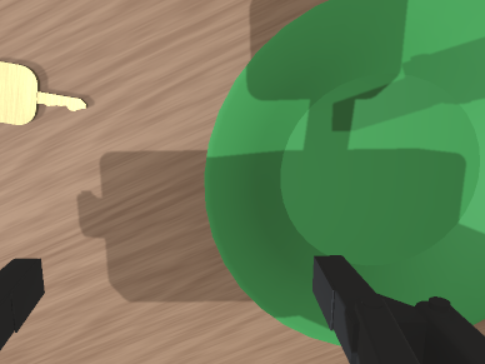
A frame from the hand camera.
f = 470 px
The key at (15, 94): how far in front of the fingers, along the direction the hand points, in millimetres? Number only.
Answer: 88
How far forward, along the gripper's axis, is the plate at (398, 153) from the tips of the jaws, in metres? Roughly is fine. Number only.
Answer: 0.09
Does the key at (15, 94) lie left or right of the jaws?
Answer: left
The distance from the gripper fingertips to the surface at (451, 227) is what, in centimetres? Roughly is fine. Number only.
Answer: 16
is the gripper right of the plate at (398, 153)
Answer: no
